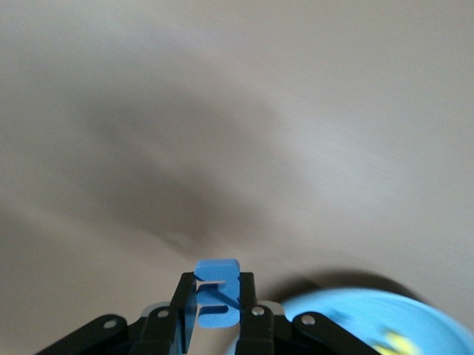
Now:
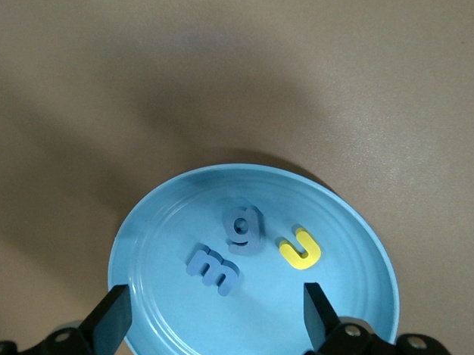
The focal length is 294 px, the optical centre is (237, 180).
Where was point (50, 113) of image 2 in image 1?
[139, 248]
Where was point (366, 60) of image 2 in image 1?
[430, 186]
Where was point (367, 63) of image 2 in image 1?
[431, 188]
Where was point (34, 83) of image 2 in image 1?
[123, 223]
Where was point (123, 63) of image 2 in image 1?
[214, 200]
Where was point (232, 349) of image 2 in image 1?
out of view
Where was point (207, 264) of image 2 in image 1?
out of view
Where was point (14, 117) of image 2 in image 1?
[100, 255]
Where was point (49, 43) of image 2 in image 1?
[139, 187]
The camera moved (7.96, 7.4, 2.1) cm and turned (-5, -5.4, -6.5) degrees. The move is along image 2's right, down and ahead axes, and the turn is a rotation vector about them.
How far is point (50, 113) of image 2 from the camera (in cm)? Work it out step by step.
Match in image 1: (139, 248)
Lens distortion: small
Corrected for the turn = (139, 248) rotated by (5, 5.4, 6.5) degrees = (165, 211)
Disparity in x = 165 - 50 = 115 px
Pixels from centre = 165 - 237 = -72 px
Depth = (focal length * move right - pixels from centre * move ahead) / disparity = (294 * 7.96 - (-72) * 2.1) / 115 = (2340.24 - (-151.2)) / 115 = 2491.44 / 115 = 21.7 cm
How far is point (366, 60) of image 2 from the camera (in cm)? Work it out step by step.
Match in image 1: (430, 186)
Lens distortion: small
Corrected for the turn = (430, 186) rotated by (5, 5.4, 6.5) degrees = (471, 185)
Disparity in y = 185 - 60 = 125 px
Pixels from centre = 185 - 180 = 5 px
Depth = (focal length * move down - pixels from centre * move ahead) / disparity = (294 * 7.4 - 5 * 2.1) / 125 = (2175.6 - 10.5) / 125 = 2165.1 / 125 = 17.3 cm
